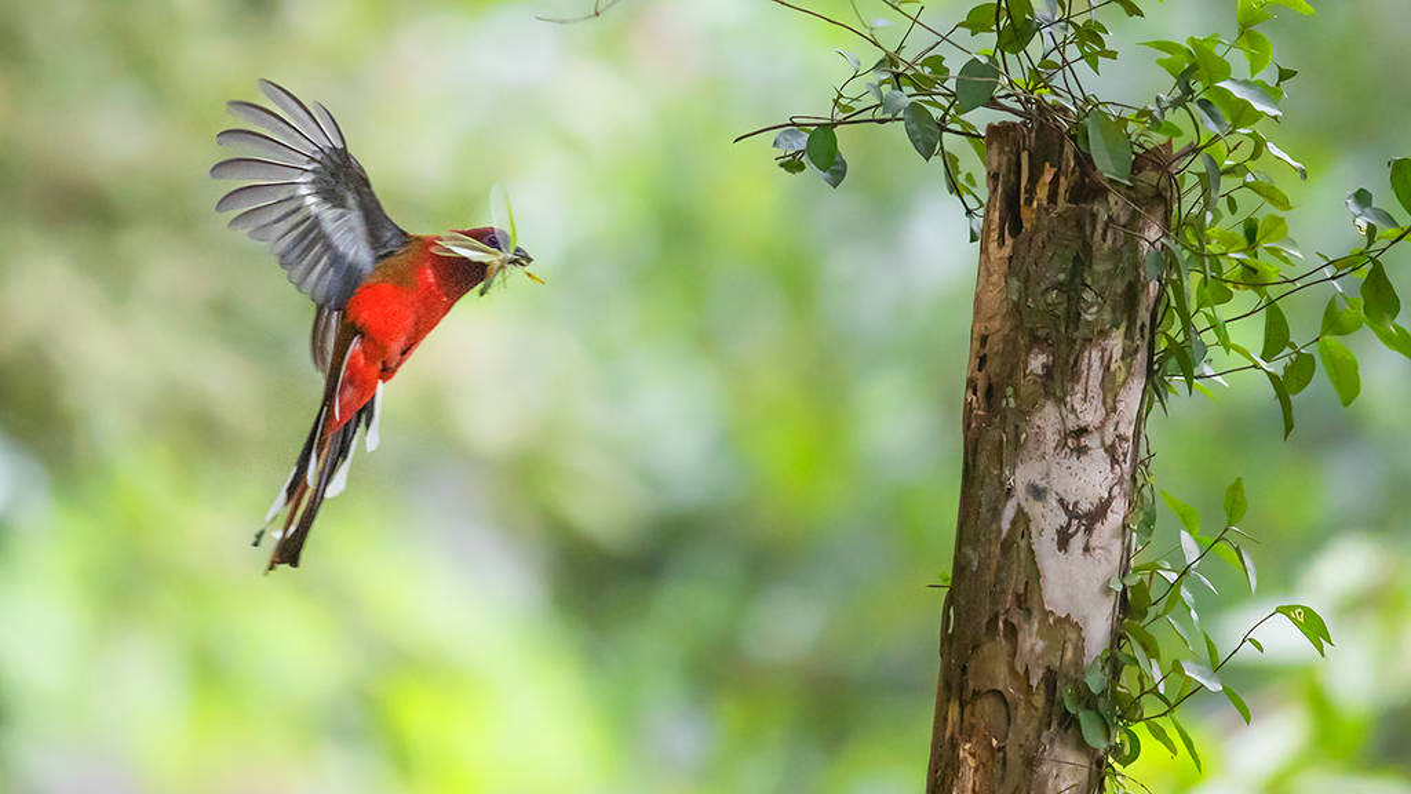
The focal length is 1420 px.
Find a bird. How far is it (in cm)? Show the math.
Location: (342, 283)
Edge pixels: (295, 567), (320, 105)
Size in the image = sqrt((320 - 295)^2 + (567 - 105)^2) = 463 px
Physical size: about 36.0 cm
Depth = focal length * physical size / size in the image = 1420 * 36.0 / 463 = 110.4 cm
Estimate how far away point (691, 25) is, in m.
1.423
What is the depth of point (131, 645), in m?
1.266
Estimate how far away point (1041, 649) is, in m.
0.799
